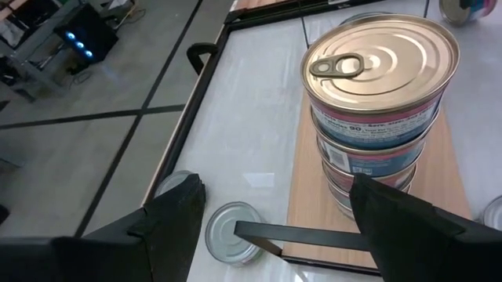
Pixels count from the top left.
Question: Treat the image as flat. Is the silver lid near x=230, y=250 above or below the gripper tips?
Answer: The silver lid near x=230, y=250 appears below the gripper tips in the image.

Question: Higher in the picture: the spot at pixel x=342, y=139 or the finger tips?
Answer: The spot at pixel x=342, y=139 is higher in the picture.

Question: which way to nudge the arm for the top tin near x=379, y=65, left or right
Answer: The top tin near x=379, y=65? right.

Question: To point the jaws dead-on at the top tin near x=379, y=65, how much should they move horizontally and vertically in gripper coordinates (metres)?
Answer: The alignment correction needed for the top tin near x=379, y=65 in the gripper's frame is 0.066 metres to the right and 0.048 metres up.

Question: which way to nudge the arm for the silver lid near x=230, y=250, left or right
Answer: The silver lid near x=230, y=250? left.

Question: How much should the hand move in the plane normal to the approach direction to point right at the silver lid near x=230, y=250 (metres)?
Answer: Go 0.042 metres to the left and 0.207 metres down.

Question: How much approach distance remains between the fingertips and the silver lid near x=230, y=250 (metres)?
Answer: The silver lid near x=230, y=250: 0.187 metres.

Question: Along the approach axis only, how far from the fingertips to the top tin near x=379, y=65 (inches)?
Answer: Still 2.5 inches.

